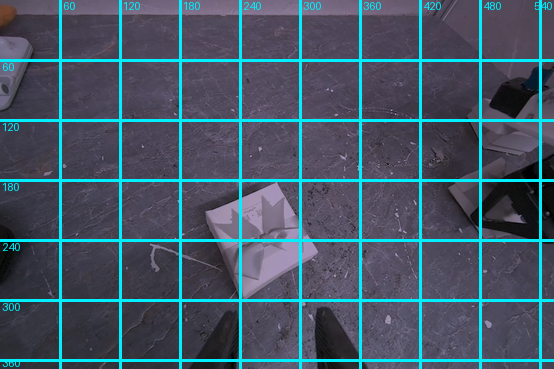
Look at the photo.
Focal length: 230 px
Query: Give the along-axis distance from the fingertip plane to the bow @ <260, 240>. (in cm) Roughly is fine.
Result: Close to 9 cm.
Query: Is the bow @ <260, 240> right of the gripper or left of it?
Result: Left.
